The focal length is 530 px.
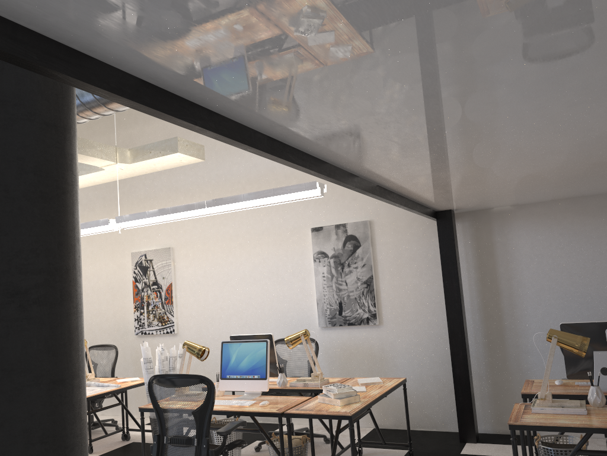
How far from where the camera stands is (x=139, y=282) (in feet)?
24.6

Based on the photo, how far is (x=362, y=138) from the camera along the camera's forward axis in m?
2.48

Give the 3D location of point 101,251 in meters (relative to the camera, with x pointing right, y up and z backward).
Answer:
(-3.05, -0.23, -7.94)

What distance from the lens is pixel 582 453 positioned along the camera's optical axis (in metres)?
3.12

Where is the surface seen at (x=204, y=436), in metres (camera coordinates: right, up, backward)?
(-0.68, -1.37, -3.59)

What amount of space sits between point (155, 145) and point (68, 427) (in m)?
3.92

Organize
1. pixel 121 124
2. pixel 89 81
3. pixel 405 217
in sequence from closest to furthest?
pixel 89 81, pixel 405 217, pixel 121 124

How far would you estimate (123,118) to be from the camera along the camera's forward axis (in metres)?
7.89

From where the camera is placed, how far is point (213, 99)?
1.85 metres

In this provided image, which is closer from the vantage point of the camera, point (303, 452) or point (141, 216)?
point (303, 452)

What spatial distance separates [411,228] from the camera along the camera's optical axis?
5830mm

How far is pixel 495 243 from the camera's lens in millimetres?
5430

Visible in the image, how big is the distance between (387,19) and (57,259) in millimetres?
1589

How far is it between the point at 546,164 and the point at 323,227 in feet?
10.3

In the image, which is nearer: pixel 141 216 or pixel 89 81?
pixel 89 81

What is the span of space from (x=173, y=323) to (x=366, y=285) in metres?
2.83

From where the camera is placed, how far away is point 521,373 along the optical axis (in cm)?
525

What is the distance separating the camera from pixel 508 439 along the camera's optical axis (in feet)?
16.8

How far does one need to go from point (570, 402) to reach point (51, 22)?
3.36 meters

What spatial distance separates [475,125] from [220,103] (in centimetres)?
121

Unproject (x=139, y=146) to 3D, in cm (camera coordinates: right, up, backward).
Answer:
(-177, 96, -567)

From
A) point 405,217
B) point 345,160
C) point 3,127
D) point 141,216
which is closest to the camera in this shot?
point 3,127
